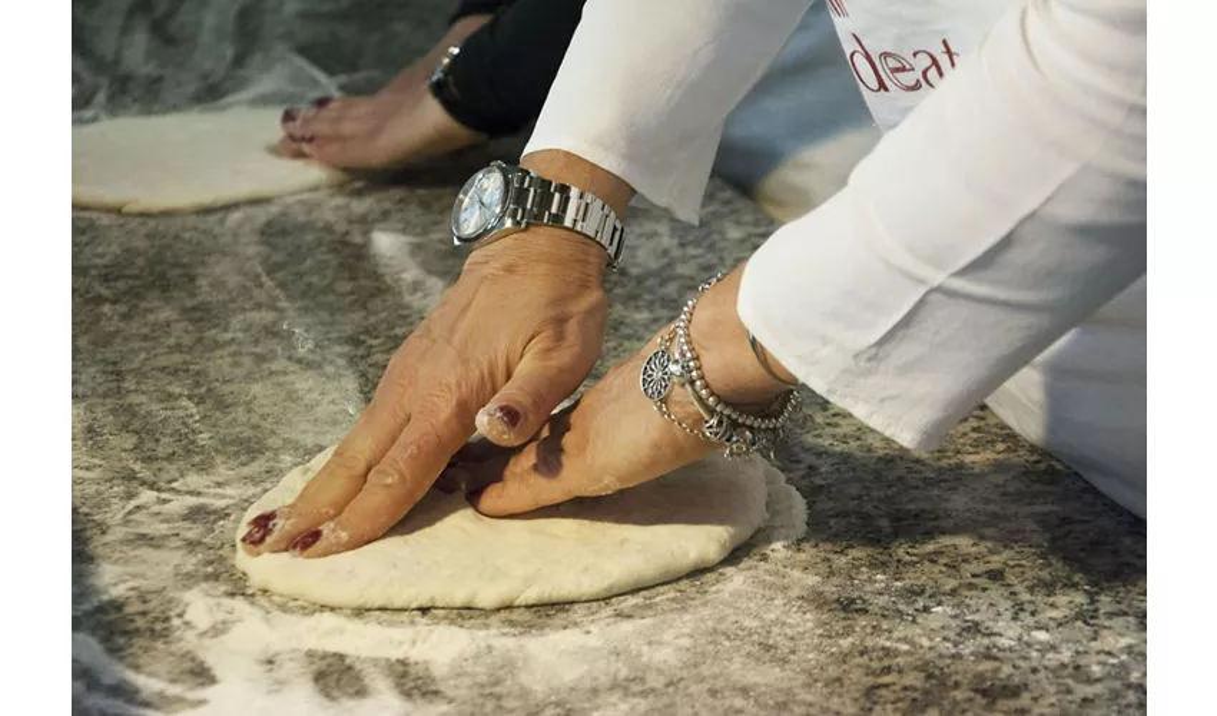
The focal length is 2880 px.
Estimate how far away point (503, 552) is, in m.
1.226
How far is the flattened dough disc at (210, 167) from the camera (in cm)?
167.7
